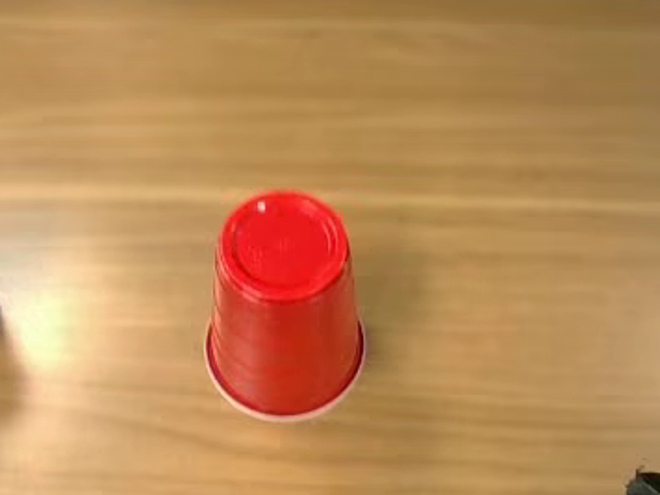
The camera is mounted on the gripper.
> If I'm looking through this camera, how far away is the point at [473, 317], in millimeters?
That's 453 millimeters.
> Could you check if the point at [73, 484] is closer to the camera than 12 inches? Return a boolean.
false
